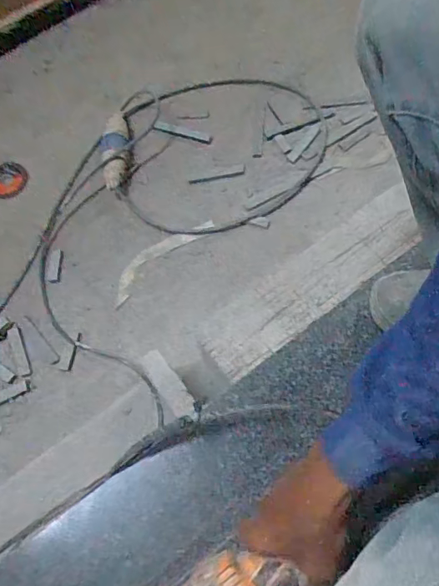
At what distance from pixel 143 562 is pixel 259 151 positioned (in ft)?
2.329

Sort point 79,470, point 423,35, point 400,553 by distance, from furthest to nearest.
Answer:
1. point 79,470
2. point 423,35
3. point 400,553

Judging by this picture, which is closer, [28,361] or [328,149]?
[28,361]

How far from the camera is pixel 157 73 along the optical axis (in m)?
1.196

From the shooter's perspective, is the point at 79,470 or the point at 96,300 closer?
the point at 79,470

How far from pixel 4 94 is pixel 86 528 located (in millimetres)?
860

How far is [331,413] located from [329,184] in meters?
0.482

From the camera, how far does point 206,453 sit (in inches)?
22.56

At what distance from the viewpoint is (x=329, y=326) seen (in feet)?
2.063

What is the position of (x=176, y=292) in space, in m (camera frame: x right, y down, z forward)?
(-0.075, -0.001, 0.818)

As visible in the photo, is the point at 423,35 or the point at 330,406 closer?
the point at 423,35

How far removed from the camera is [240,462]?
0.571 metres

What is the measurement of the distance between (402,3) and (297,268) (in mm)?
395

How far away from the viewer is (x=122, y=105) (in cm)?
95.3

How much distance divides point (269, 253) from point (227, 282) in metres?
0.094

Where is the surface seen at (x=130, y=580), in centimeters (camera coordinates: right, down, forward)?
(-9.9, 32.1, 52.3)

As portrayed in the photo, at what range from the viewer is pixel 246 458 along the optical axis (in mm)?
572

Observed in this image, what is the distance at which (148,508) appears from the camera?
548mm

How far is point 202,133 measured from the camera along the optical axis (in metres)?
0.915

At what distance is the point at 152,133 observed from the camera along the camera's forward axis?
91.1 centimetres

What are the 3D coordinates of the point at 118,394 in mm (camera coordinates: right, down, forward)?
(-161, 161, 742)

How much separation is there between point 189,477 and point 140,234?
0.454 metres

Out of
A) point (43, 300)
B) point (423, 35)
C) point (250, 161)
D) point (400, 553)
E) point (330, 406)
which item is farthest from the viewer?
point (250, 161)
